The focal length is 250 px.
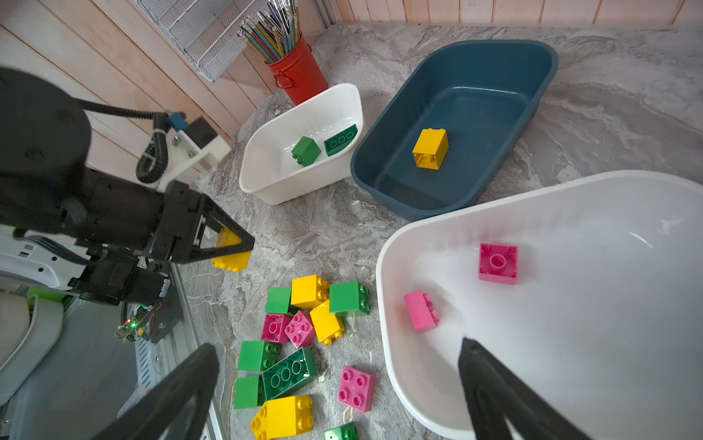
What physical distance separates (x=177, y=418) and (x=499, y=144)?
0.383m

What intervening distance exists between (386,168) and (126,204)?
31.4cm

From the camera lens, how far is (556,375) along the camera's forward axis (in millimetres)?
205

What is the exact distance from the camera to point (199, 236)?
0.793 ft

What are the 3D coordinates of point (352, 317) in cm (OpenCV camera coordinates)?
(2.1, 11.9, 30.8)

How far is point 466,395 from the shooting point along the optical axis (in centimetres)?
9.0

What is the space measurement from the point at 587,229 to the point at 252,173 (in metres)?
0.485

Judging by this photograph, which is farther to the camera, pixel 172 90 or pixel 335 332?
pixel 172 90

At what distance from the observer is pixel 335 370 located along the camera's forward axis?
29.0 cm

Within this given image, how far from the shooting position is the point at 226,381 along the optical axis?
350mm

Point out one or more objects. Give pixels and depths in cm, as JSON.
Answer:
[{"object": "white tub", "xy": [383, 267], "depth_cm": 25.2}]

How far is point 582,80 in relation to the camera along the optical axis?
0.307 meters

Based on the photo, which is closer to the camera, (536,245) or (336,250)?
(536,245)

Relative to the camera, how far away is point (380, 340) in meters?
0.281

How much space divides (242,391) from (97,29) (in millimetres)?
716

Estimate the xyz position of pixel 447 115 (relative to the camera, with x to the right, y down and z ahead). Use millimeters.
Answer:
(172, -144, 375)

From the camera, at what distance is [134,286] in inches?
17.66
